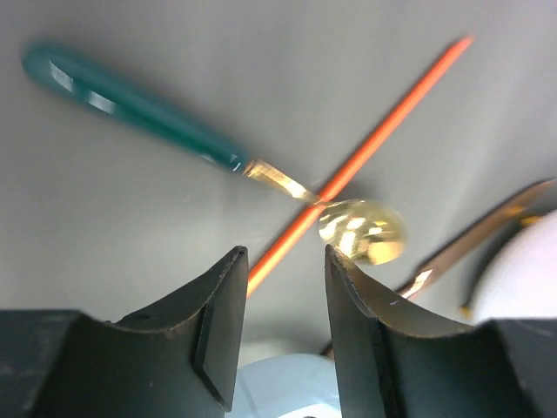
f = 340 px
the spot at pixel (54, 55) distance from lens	11.1 cm.
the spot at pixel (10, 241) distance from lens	13.9 cm.
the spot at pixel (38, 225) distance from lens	14.0 cm.
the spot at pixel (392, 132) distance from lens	17.7 cm.
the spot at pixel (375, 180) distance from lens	18.9 cm.
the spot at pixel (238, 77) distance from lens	13.9 cm.
